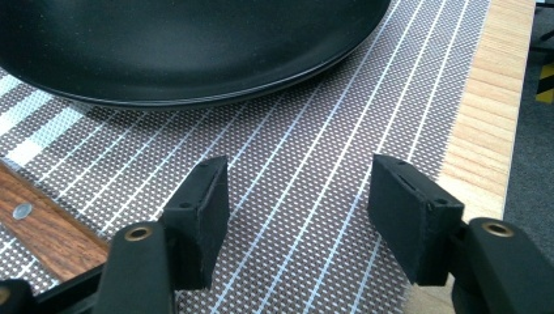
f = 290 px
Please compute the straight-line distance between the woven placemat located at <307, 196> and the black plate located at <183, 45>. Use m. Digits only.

0.105

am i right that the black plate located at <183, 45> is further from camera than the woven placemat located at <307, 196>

Yes

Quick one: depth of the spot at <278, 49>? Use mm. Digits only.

145

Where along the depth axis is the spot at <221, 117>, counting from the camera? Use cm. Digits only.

13.2

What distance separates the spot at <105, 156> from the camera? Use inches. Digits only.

4.8

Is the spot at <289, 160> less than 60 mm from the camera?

No

